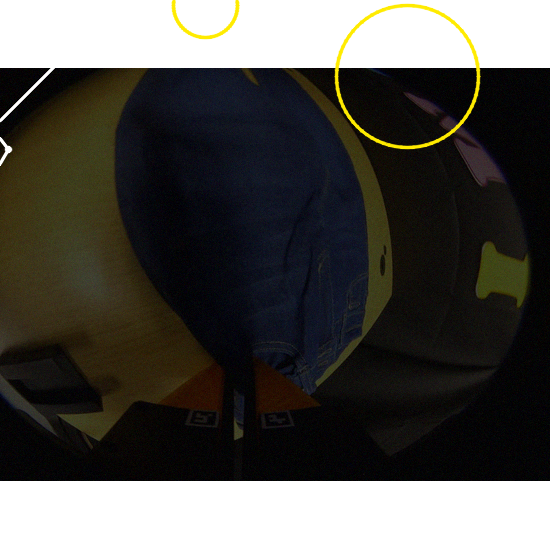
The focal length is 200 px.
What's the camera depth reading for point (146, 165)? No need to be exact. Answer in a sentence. It's 7 centimetres away.
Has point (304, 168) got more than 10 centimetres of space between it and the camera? yes
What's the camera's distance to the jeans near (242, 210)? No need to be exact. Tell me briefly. Maybe 12 centimetres.
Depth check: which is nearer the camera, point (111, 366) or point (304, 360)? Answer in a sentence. Point (111, 366) is the nearer one.
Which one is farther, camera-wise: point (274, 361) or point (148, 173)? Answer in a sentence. That would be point (274, 361).
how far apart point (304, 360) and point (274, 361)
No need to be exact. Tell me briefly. ~3 centimetres
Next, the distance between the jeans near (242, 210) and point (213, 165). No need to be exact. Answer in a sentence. My estimate is 4 centimetres.
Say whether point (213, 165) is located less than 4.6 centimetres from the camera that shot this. no
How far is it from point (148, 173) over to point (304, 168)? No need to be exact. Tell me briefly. roughly 14 centimetres
